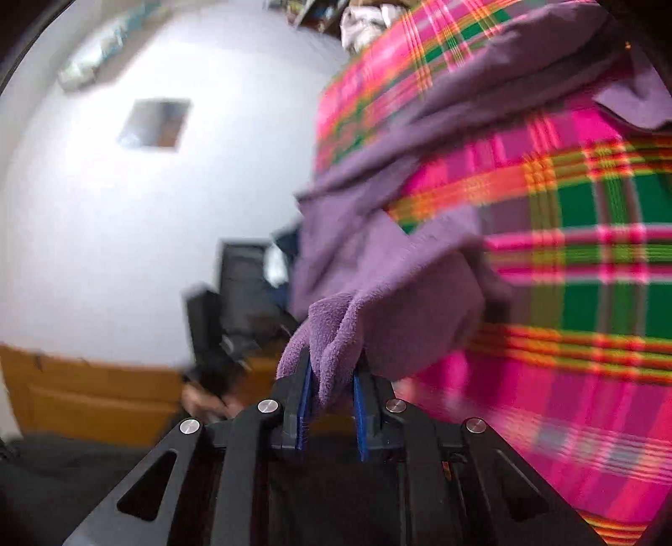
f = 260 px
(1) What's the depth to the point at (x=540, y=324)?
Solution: About 12.5 centimeters.
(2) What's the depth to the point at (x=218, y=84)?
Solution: About 120.3 centimeters.
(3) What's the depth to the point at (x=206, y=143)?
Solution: About 119.2 centimeters.
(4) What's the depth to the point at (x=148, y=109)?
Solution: About 101.4 centimeters.
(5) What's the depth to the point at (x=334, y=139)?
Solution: About 41.6 centimeters.
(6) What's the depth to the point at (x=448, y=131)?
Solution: About 19.1 centimeters.
